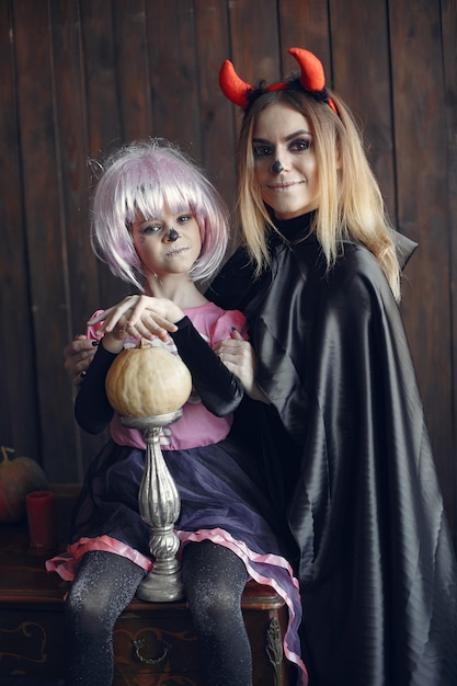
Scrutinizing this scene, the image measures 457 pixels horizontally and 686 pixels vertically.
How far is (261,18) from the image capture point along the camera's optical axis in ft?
7.87

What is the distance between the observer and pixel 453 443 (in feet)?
8.23

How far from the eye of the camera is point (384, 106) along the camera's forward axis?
238 cm

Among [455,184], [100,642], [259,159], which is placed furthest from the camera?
[455,184]

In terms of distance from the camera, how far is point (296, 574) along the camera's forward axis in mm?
1632

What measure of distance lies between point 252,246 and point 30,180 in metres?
1.12

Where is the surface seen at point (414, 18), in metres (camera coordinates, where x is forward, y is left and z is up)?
(2.35, -0.53, 0.93)

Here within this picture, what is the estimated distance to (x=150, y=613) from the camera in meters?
1.54

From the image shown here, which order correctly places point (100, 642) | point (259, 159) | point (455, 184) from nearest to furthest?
point (100, 642) < point (259, 159) < point (455, 184)

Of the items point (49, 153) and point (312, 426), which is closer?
point (312, 426)

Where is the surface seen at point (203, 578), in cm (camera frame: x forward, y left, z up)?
(147, 5, -42)

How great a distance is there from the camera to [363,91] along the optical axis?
2385 millimetres

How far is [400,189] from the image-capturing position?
241cm

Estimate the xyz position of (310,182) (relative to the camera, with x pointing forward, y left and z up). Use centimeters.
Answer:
(171, -17, 33)

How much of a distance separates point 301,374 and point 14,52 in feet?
5.10

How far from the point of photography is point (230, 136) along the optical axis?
247 cm

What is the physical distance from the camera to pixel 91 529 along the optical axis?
5.40ft

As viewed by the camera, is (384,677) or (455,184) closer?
(384,677)

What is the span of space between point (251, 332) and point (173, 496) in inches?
16.1

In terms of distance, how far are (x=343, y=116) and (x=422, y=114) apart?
74cm

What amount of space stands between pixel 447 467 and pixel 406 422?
3.32 feet

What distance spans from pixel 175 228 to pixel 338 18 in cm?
107

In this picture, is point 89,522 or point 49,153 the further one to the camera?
point 49,153
